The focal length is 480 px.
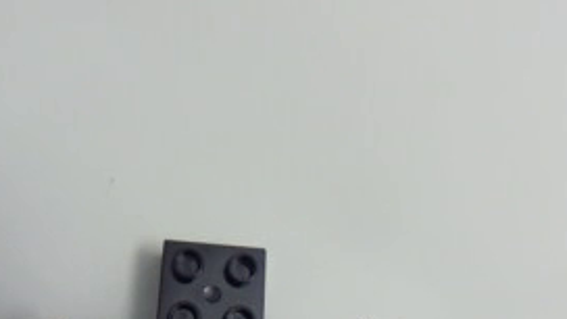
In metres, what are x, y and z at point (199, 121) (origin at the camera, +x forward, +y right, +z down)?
(0.177, -0.032, -0.014)

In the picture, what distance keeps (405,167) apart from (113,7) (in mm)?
142

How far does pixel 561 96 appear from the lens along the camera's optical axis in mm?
247

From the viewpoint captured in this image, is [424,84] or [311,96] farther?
[424,84]

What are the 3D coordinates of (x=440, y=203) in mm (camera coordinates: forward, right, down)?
(190, 66, 17)

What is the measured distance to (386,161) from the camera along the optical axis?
0.627ft

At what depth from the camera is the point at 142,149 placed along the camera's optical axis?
0.17 m

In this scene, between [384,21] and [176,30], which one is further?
[384,21]

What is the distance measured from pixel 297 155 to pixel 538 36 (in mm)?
198

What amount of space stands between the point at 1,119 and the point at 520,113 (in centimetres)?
24.2

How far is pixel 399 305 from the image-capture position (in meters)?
0.17

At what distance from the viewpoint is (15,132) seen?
15.7cm

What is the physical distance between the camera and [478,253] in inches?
7.25

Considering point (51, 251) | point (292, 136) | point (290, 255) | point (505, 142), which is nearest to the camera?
point (51, 251)

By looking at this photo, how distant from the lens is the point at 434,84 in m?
0.22

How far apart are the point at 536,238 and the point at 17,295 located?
21.5cm

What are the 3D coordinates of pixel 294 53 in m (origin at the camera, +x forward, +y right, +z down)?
(0.204, 0.006, -0.046)

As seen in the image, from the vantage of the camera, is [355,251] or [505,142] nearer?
[355,251]

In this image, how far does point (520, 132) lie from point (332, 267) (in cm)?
13.0

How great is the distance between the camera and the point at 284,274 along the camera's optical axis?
0.16 meters

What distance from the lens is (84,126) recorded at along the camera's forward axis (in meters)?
0.17

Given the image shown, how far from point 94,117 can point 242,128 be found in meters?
0.06

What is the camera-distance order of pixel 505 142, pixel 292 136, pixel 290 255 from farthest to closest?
pixel 505 142
pixel 292 136
pixel 290 255
